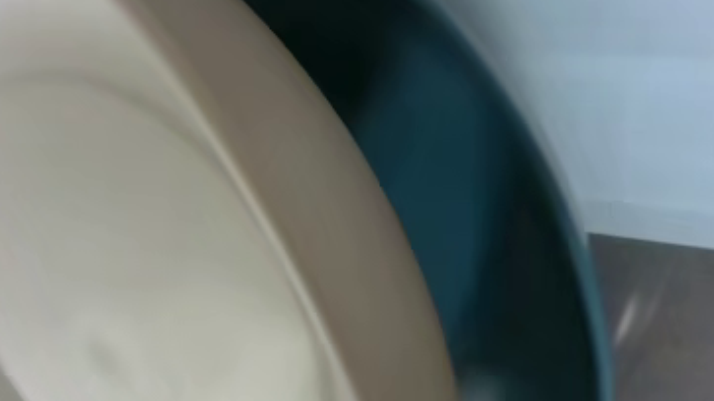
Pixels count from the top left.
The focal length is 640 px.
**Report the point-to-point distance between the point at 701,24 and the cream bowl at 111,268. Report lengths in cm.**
13.3

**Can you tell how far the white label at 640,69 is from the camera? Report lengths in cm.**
13.5

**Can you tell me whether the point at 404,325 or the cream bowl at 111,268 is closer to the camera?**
point at 404,325

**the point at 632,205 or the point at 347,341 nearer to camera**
point at 347,341

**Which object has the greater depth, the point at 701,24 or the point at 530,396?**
point at 530,396

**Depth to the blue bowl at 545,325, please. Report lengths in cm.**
16.6

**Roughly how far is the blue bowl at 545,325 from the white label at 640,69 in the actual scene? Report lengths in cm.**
7.1

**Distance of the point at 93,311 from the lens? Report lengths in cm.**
14.5

